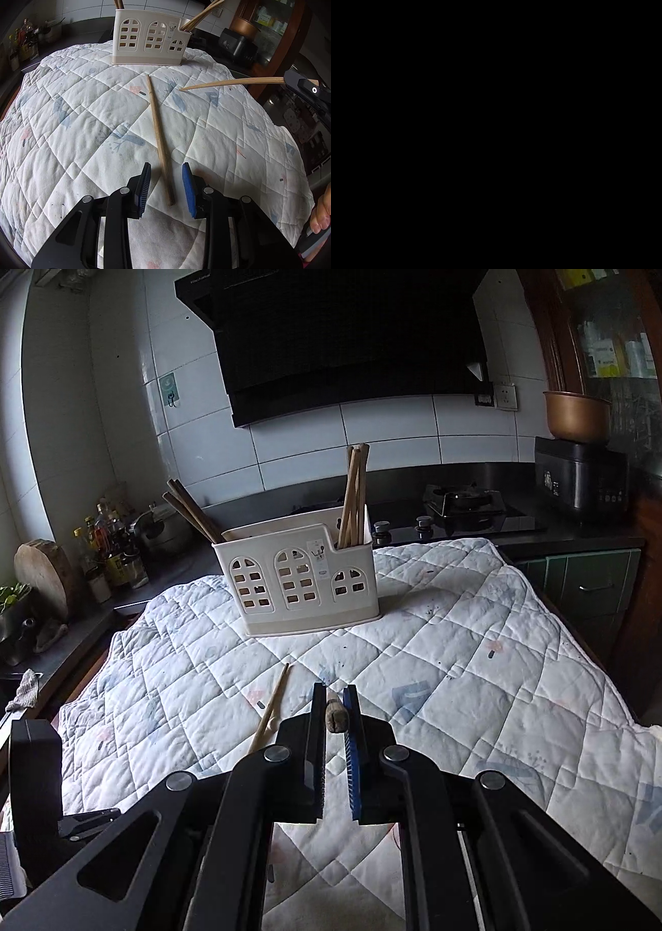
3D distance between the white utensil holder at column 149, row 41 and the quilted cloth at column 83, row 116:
8.8 inches
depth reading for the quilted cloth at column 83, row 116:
6.1 inches
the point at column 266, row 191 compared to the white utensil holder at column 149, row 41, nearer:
the point at column 266, row 191
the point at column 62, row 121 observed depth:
5.5 inches
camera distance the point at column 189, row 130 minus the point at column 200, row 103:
-2.0 inches
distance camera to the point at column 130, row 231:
3.6 inches
